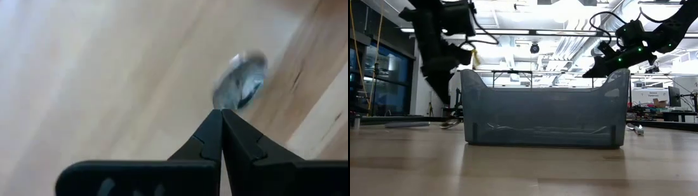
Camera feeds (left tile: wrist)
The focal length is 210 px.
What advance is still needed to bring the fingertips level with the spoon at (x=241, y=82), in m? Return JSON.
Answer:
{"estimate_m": 0.053}
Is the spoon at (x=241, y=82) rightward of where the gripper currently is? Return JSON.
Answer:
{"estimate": true}
